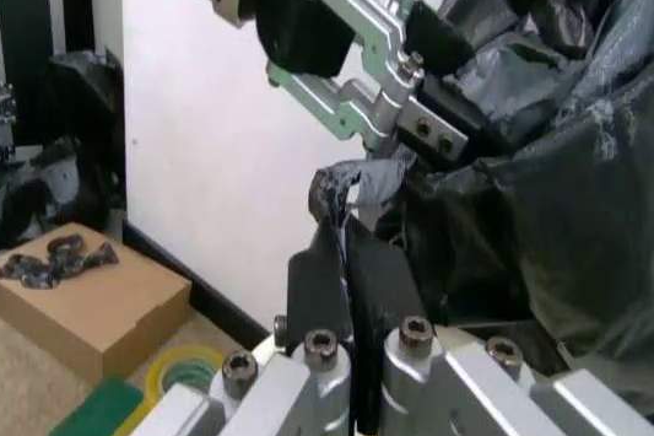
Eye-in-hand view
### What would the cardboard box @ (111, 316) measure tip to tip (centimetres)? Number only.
30

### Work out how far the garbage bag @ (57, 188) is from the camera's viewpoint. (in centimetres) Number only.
80

